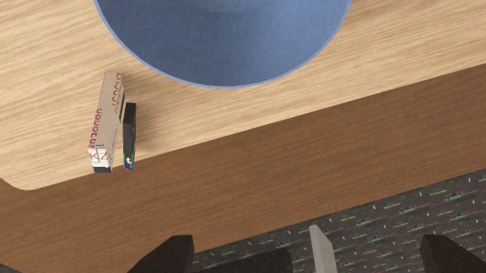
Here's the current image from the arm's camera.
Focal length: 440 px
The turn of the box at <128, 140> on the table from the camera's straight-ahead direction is 13°.
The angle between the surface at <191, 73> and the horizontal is 88°.
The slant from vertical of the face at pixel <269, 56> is 8°.
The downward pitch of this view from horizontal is 40°.
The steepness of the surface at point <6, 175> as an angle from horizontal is 3°.
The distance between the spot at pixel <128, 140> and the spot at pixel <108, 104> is 1.7 inches.
